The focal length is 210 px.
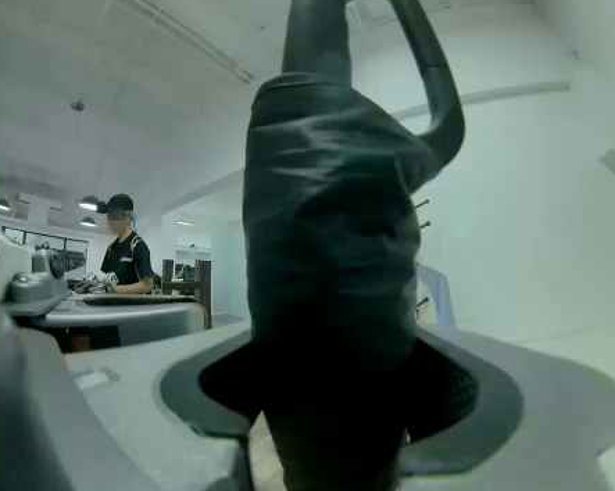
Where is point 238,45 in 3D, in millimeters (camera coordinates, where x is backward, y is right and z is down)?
(-1681, -869, -2158)

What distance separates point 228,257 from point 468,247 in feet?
18.06

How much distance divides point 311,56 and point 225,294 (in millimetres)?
6265

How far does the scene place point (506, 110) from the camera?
2.438 ft

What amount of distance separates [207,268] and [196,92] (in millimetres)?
2591

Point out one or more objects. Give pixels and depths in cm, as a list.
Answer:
- umbrella (325, 303): 6.0 cm

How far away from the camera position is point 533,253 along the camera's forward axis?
0.70 meters

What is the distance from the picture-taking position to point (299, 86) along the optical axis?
0.208 ft

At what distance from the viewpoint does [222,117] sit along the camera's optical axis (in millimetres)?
2591

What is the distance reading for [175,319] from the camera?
0.513 ft

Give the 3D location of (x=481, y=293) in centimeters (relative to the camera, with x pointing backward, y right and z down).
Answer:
(-87.3, 88.4, 28.3)

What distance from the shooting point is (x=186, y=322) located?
159 mm

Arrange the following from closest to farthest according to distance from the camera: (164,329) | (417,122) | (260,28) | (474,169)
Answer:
(164,329) → (474,169) → (417,122) → (260,28)

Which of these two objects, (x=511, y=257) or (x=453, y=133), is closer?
(x=453, y=133)

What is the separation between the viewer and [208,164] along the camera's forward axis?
2657 millimetres

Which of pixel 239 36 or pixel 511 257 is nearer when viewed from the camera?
pixel 511 257

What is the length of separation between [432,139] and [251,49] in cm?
279.8

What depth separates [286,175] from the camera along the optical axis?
0.06 m
